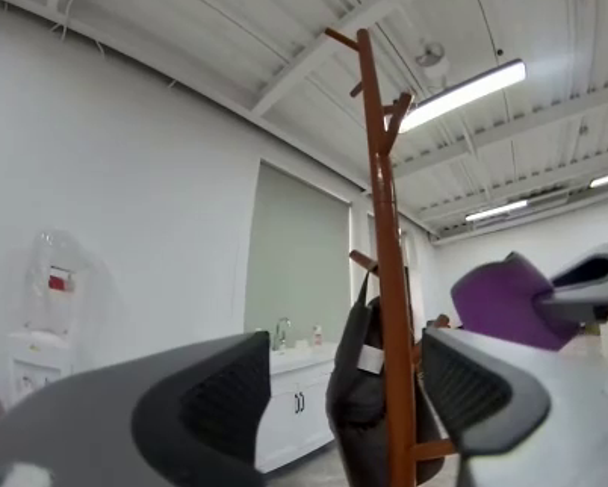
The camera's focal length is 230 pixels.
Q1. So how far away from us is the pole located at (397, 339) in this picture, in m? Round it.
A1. around 0.23 m

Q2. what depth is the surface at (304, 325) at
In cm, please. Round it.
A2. around 202 cm

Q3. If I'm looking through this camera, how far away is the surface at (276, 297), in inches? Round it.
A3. around 75 in

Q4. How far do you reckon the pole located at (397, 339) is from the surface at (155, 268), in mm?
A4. around 1502 mm

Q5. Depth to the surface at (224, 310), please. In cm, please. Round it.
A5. around 157 cm

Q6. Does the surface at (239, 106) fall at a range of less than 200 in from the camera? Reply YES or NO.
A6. YES

